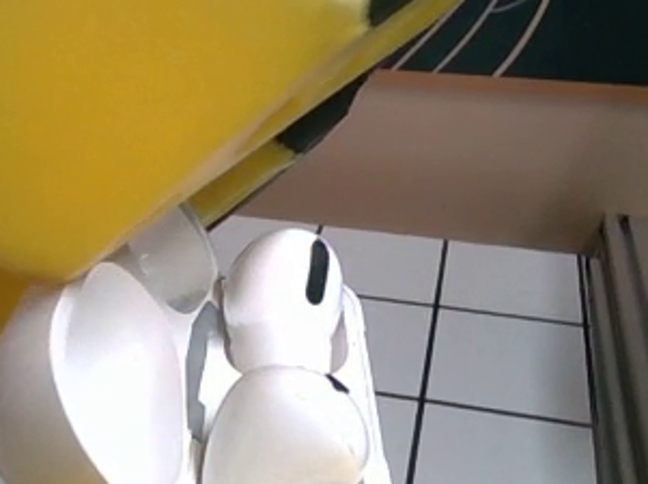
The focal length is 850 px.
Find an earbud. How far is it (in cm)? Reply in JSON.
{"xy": [283, 291], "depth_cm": 9.6}
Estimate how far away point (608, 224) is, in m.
0.69
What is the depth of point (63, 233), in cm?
7.3
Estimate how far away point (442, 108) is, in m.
0.69
